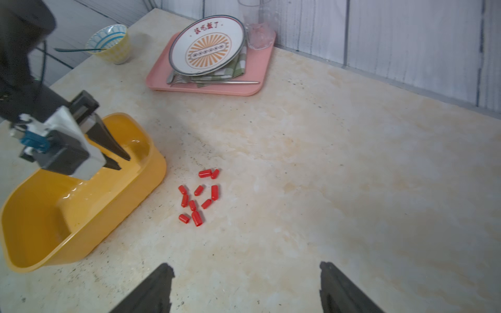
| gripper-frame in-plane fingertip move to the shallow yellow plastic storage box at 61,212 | 35.4 centimetres left, 13.5 centimetres down |
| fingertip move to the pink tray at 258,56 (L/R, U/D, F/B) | 2.3 centimetres right, 11.6 centimetres up, 43.2 centimetres forward |
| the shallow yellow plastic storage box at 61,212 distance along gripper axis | 19.3 centimetres |
